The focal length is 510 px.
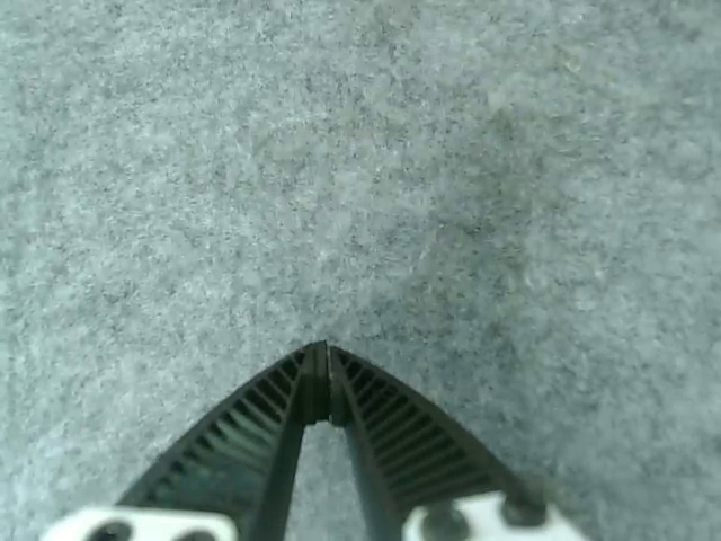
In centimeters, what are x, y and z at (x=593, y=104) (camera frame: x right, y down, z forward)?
(8.3, -5.9, 18.0)

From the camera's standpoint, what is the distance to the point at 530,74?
0.185 metres

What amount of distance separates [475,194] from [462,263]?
2.5 cm

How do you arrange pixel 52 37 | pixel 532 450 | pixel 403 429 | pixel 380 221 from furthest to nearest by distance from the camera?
pixel 52 37 → pixel 380 221 → pixel 532 450 → pixel 403 429

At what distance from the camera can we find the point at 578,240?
0.166 meters

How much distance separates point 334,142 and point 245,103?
0.037 m

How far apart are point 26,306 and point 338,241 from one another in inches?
4.07

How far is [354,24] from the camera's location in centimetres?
19.3

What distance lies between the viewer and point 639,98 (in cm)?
18.1

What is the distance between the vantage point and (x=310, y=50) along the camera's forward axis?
191mm

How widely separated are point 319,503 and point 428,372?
0.049m

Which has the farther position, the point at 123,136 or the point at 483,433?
the point at 123,136

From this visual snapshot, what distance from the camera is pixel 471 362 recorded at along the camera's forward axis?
0.512ft

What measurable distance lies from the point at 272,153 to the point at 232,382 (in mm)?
79

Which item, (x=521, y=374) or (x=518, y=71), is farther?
(x=518, y=71)

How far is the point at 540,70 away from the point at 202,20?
129mm

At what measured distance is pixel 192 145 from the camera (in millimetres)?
180

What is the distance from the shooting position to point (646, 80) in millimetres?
182

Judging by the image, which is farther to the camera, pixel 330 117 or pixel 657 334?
pixel 330 117

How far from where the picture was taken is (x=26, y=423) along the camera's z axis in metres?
0.155

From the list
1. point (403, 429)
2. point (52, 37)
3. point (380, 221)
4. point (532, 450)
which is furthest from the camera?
point (52, 37)

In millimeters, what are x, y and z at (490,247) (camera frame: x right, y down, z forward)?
(43, -8, 166)

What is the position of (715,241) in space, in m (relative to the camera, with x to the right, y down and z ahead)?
(0.115, -0.010, 0.165)
